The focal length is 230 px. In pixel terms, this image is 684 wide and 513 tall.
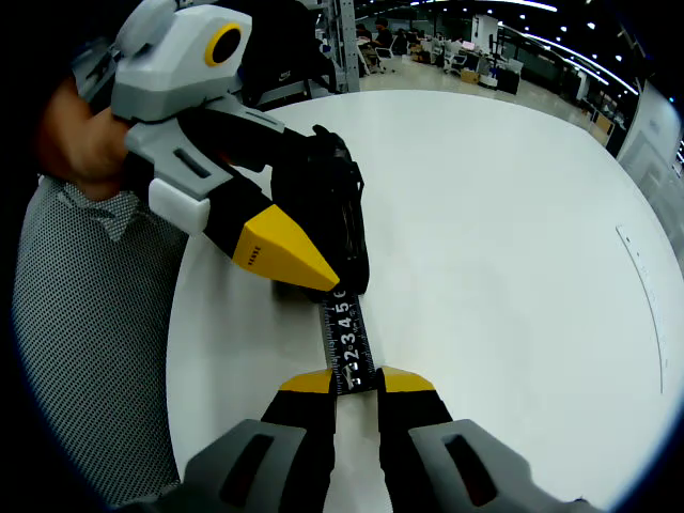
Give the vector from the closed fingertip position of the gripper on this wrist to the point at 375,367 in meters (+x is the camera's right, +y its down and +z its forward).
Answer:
(0.011, 0.001, 0.001)

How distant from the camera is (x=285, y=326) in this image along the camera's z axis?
0.476ft

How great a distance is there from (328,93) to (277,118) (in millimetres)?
567

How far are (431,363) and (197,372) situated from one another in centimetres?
16.7

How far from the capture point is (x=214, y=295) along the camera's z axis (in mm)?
162

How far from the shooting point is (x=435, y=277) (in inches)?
6.07

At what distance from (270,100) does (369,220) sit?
0.916 meters

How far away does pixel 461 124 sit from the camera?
0.928ft

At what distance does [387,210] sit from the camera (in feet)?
0.626

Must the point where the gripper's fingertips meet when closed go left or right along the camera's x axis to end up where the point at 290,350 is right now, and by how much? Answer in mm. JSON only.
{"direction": "left", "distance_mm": 43}

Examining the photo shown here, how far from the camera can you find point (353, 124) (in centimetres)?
28.9

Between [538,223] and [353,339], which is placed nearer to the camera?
[353,339]

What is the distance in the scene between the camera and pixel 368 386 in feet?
0.355

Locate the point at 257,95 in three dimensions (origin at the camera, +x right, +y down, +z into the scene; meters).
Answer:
(-0.385, -0.693, 0.690)

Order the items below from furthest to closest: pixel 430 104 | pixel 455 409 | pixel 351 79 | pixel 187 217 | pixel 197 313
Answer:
pixel 351 79 > pixel 430 104 > pixel 197 313 > pixel 455 409 > pixel 187 217

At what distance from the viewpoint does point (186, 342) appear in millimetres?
141

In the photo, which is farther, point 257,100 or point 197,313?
point 257,100

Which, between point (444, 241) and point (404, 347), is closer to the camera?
point (404, 347)

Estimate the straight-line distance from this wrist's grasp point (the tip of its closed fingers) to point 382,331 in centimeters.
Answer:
2.7

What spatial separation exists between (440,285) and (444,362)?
54 mm

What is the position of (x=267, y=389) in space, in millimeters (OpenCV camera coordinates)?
(-53, 81, 123)

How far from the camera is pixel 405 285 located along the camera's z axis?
0.153 metres

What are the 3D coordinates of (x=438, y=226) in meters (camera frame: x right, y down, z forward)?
(0.074, -0.031, 0.177)

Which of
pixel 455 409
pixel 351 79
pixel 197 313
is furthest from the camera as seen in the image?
pixel 351 79

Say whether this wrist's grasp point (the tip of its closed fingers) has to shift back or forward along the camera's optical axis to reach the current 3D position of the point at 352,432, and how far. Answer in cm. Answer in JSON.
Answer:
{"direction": "back", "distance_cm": 1.9}

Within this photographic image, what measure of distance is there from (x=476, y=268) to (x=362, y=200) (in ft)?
0.372

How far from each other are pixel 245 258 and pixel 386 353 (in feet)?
0.319
